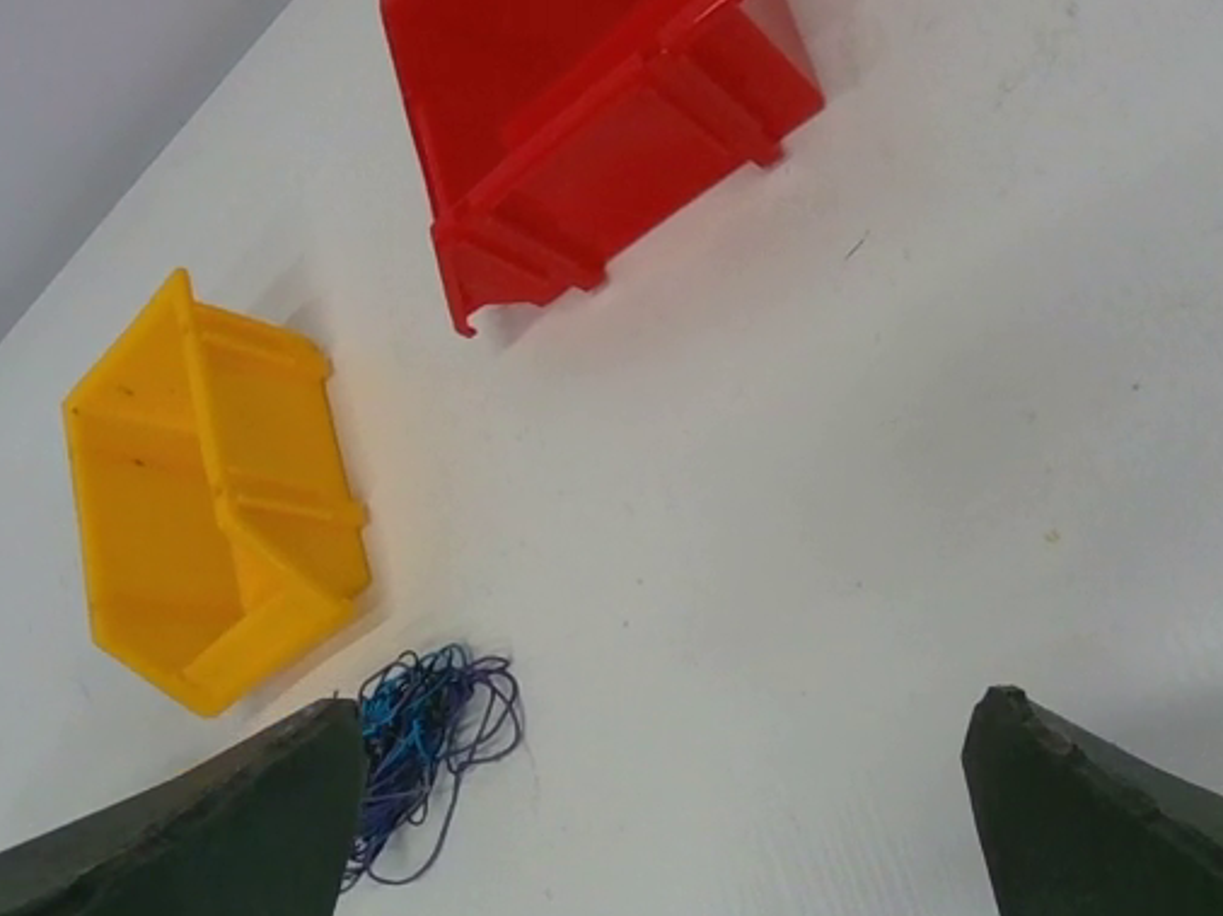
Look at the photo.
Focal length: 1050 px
Input: Where would the glossy yellow plastic bin at pixel column 177, row 472 land, bottom or top, once the image is given a quarter-turn clockwise?
Output: top
Input: If the glossy yellow plastic bin at pixel column 177, row 472 were dragged vertically to the bottom of the photo, would the bottom-right quarter contain it?
Output: no
